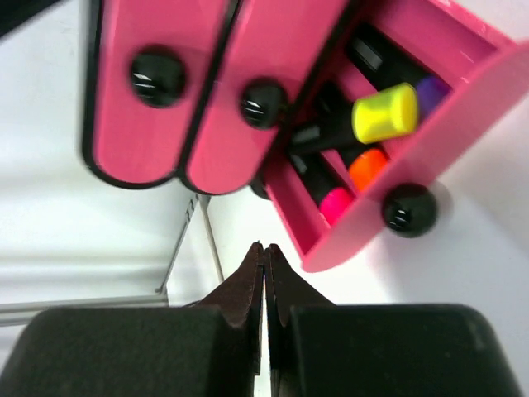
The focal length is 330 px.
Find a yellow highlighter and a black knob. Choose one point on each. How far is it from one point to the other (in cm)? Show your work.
Yellow highlighter: at (386, 115), depth ≈ 17.7 cm
Black knob: at (408, 206), depth ≈ 17.3 cm
Gap across the image ≈ 5.1 cm
Depth gap = 17.7 - 17.3 = 0.4 cm
Distance = sqrt(gap across the image^2 + depth gap^2) = sqrt(5.1^2 + 0.4^2) = 5.1 cm
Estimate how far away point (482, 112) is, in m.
0.153
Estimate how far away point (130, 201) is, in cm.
59.8
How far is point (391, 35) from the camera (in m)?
0.203
